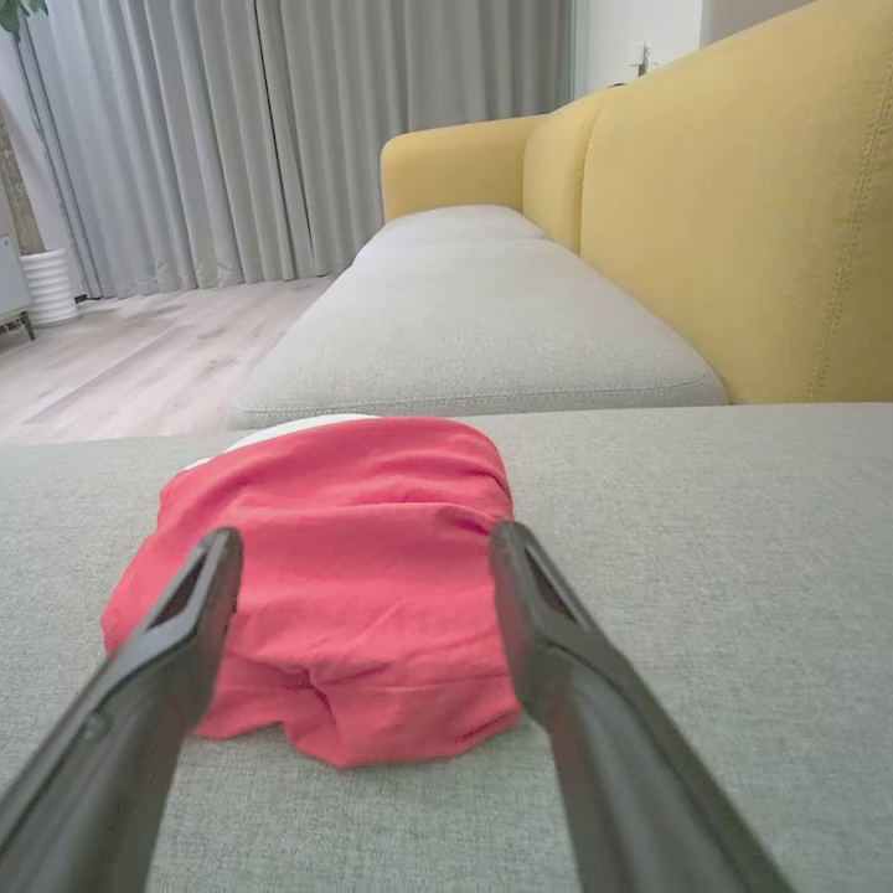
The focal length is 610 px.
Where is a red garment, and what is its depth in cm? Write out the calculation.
Pixel: (364, 504)
Endpoints: (301, 431), (314, 756)
Apparent span = sqrt((314 - 301)**2 + (756 - 431)**2) = 325 px
Physical span ~ 13.3 cm
Depth = focal length * physical span / apparent span = 610 * 13.3 / 325 = 25.0 cm
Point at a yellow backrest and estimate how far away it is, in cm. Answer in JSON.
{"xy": [866, 177], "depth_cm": 47.7}
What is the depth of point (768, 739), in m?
0.200
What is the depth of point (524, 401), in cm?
65.1
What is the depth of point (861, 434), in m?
0.385
